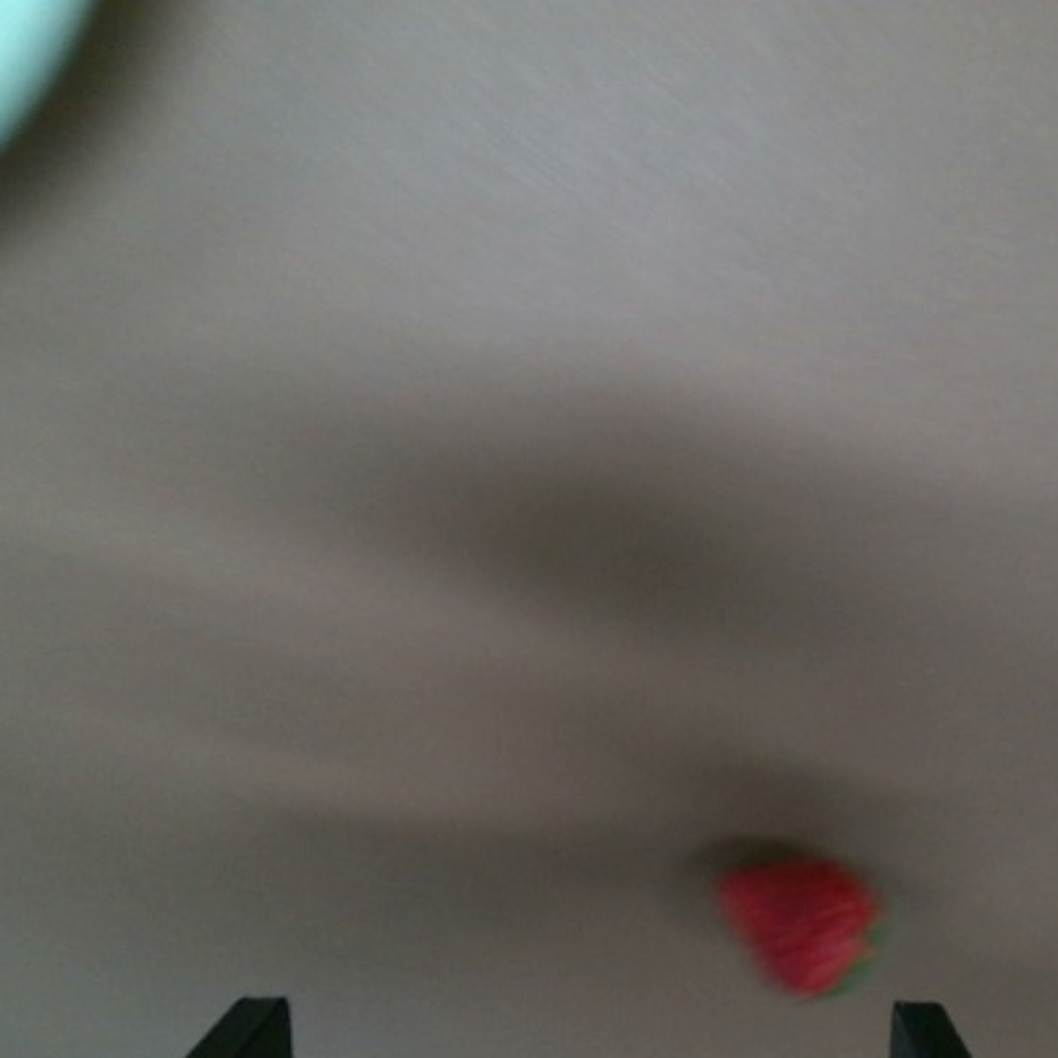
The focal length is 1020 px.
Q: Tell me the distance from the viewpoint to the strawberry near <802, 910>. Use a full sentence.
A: The strawberry near <802, 910> lies at roughly 0.243 m from the camera.
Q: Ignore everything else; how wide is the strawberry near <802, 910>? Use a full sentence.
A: Edge to edge, the strawberry near <802, 910> spans 0.035 m.
